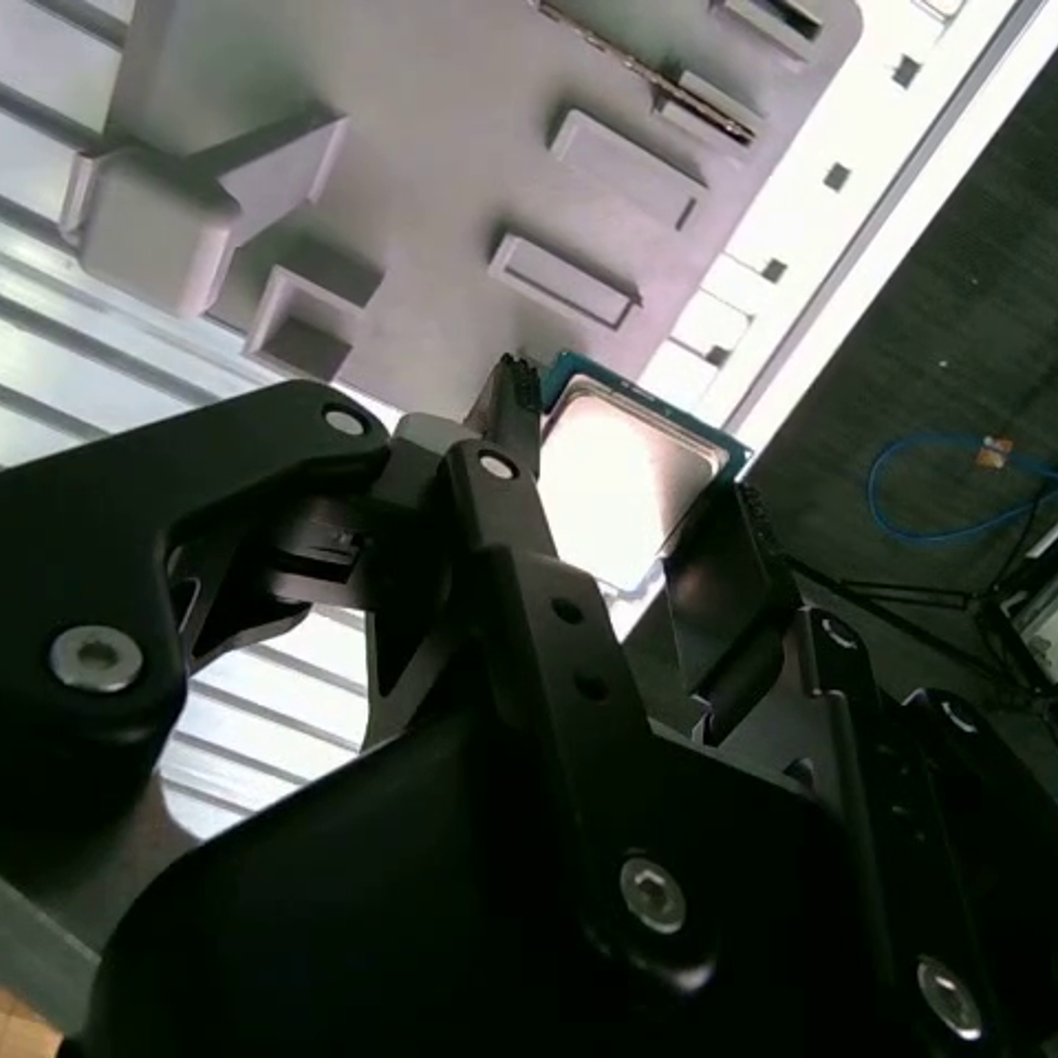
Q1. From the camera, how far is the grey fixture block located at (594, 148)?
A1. About 30 centimetres.

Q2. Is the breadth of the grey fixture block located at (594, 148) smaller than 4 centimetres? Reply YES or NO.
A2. YES

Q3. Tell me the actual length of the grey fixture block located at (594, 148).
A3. Maybe 6 centimetres.

